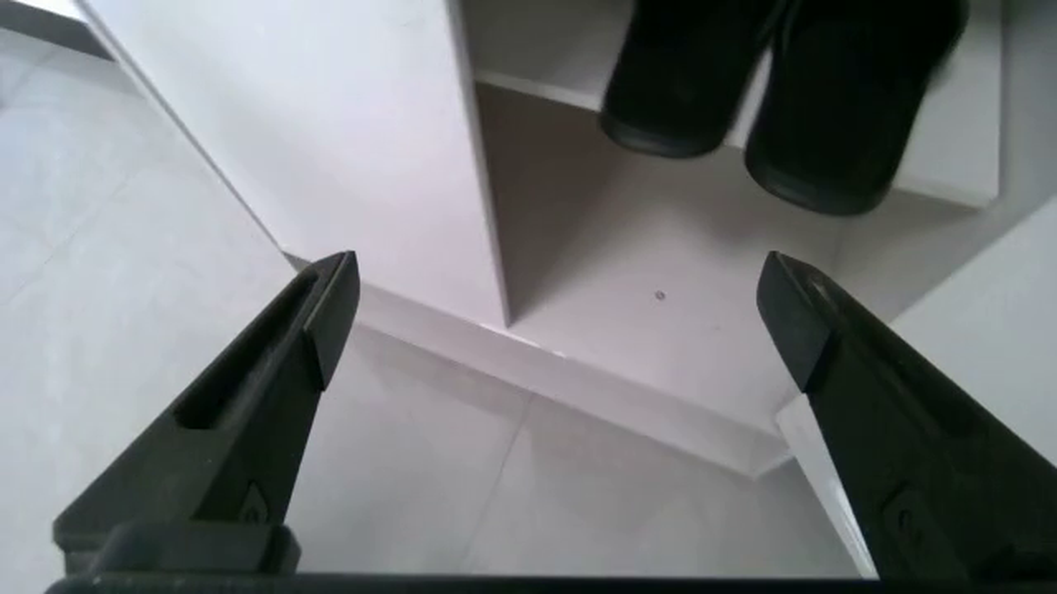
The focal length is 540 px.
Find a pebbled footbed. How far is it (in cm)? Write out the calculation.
Position in the image: (861, 50)
Edges: (774, 54), (914, 118)
Size in the image = √((914 - 774)² + (118 - 54)²) = 154 px
Actual size ≈ 8.3 cm
Depth = focal length · actual size / size in the image = 540 · 8.3 / 154 = 29.1 cm
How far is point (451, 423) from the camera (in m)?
0.619
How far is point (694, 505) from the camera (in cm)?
56.5
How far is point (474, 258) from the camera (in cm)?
41.7
